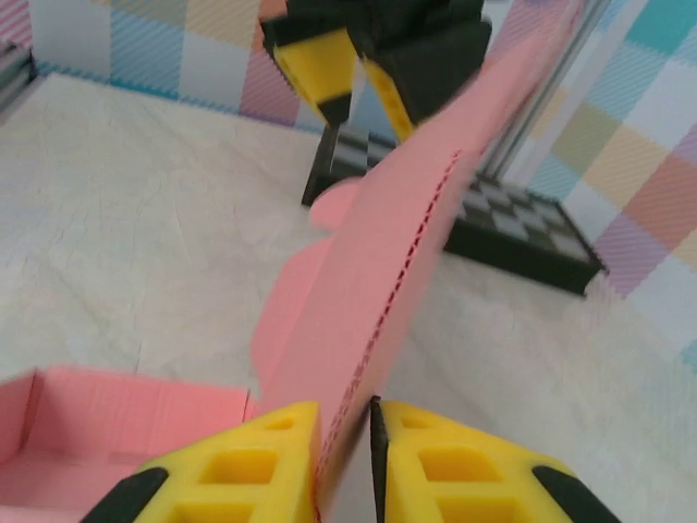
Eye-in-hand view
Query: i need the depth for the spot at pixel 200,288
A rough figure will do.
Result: 32 centimetres
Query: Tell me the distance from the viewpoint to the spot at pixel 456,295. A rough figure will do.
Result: 42 centimetres
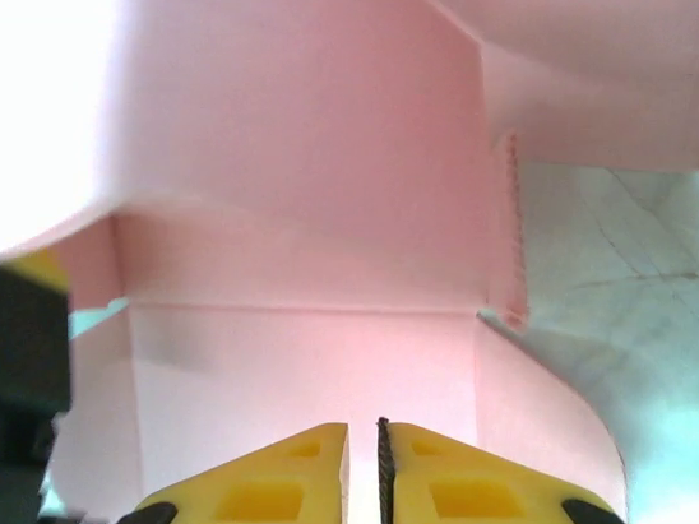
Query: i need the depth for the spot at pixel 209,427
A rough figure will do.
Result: 18 centimetres
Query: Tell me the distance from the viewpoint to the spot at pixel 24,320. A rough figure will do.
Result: 14 centimetres
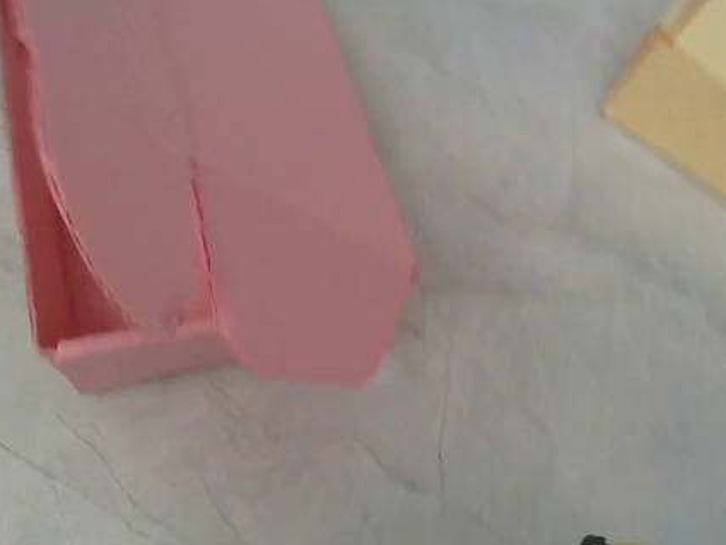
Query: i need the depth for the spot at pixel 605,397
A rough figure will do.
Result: 24 centimetres
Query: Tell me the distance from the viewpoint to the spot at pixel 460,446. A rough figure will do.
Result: 23 centimetres
